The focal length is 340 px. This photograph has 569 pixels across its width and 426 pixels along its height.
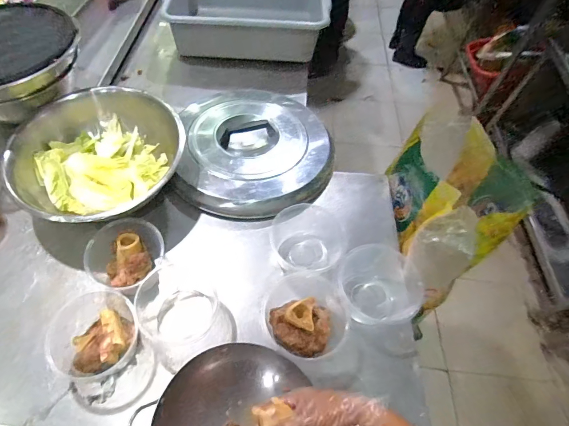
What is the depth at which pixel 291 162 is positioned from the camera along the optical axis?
2.687 feet

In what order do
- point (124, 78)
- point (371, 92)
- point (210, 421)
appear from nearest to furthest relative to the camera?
point (210, 421) < point (124, 78) < point (371, 92)

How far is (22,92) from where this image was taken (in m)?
0.715

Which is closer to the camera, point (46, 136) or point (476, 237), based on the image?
point (476, 237)

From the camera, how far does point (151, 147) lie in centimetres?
82.7

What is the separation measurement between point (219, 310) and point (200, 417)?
184mm

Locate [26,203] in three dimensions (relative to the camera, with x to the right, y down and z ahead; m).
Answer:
(-0.495, -0.017, 0.609)

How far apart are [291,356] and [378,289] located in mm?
219

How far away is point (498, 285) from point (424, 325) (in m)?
0.363

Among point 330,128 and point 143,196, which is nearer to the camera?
point 143,196

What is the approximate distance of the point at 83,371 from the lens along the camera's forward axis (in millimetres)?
559

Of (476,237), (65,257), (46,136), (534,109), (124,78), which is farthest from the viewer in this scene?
(534,109)

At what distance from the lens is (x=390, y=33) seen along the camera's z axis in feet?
8.189

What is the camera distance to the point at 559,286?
142.7 centimetres

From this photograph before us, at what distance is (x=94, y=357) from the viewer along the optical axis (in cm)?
55.2

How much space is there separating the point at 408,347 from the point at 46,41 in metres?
1.000

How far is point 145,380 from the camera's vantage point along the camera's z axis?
591 millimetres

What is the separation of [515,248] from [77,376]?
5.945 ft

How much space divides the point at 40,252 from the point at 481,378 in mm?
1626

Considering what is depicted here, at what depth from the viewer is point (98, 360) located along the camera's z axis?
55.5 cm

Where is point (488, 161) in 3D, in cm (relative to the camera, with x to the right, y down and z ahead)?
(40.5, -10.3, 74.4)

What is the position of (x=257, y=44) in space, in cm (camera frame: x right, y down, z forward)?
(-9.4, -55.6, 113.4)

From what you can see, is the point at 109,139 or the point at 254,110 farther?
the point at 254,110
